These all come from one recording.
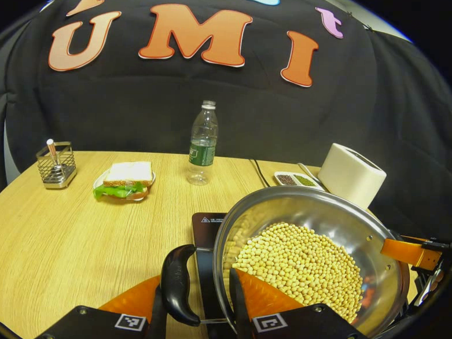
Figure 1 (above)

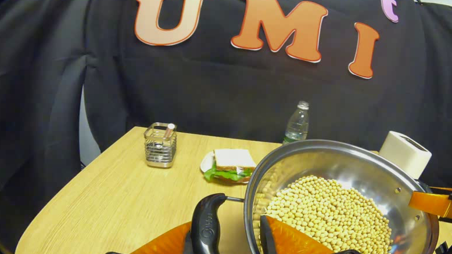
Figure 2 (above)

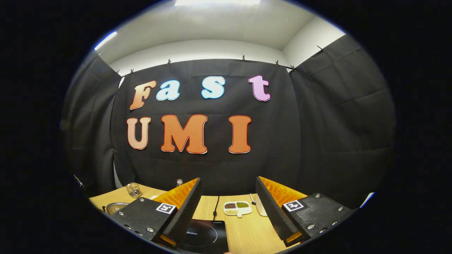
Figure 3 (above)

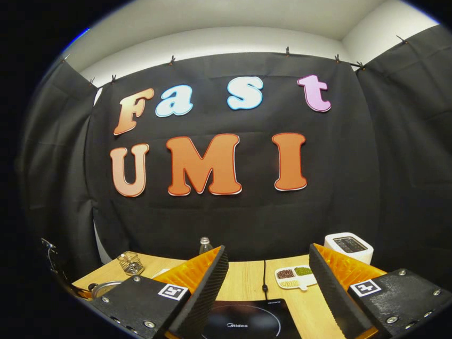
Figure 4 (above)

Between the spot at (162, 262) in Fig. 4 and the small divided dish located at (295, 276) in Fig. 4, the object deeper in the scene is the spot at (162, 262) in Fig. 4.
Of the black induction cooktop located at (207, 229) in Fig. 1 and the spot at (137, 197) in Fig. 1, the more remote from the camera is the spot at (137, 197) in Fig. 1.
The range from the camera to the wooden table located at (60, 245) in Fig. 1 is 18.8 cm.
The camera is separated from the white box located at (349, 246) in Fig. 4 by 36.2 cm.
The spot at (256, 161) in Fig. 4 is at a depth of 73.8 cm.
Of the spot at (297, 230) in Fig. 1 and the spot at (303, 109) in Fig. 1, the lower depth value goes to the spot at (297, 230) in Fig. 1.
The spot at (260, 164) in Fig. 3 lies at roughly 75.9 cm from the camera.
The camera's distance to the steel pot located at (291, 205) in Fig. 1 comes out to 27.2 cm.
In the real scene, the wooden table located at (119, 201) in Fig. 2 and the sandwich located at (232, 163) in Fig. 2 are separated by 28.4 cm, point to point.
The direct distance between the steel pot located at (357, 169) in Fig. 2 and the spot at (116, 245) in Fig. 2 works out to 43.7 cm.
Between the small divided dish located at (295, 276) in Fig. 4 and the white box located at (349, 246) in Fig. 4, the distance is 23.7 cm.
